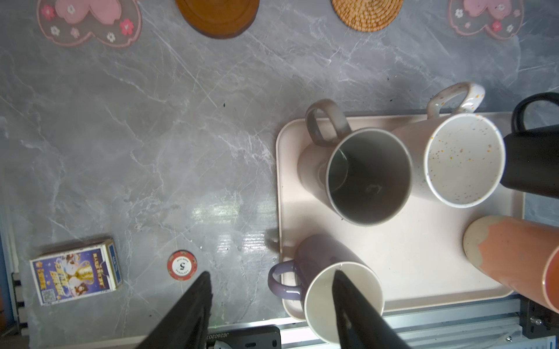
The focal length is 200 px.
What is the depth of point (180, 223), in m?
0.273
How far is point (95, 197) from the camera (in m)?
0.261
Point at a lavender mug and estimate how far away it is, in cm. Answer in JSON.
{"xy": [323, 256], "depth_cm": 22.4}
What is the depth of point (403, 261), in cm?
30.2
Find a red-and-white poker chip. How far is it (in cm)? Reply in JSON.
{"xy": [181, 263], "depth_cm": 27.4}
